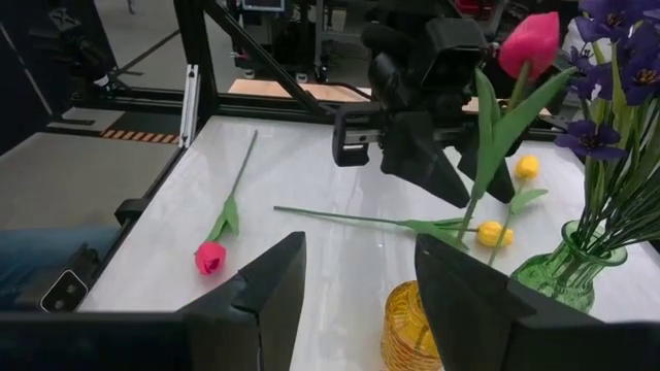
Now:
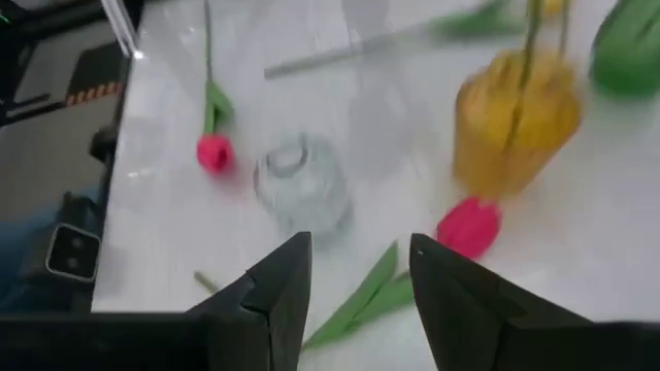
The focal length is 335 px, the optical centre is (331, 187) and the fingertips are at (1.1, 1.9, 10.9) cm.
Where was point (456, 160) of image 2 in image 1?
[382, 341]
